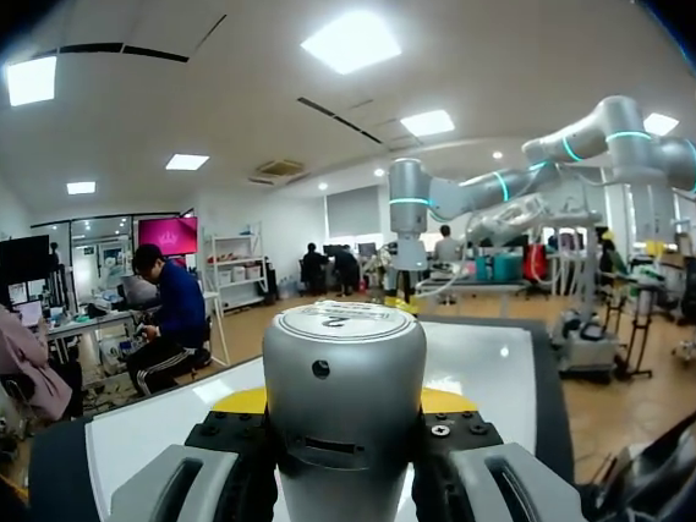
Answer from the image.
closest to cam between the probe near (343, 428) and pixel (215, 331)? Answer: the probe near (343, 428)
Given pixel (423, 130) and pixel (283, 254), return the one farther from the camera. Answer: pixel (283, 254)
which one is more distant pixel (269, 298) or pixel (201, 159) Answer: pixel (269, 298)
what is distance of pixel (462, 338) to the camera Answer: 0.61 m
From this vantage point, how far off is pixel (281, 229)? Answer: 5.72 m
